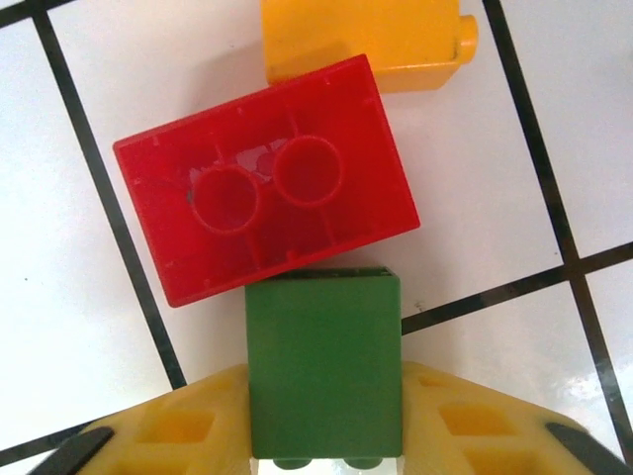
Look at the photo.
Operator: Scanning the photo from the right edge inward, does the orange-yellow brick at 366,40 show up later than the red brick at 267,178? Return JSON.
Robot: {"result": "no"}
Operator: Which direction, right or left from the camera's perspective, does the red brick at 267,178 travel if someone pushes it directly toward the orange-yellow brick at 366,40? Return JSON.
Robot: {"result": "right"}
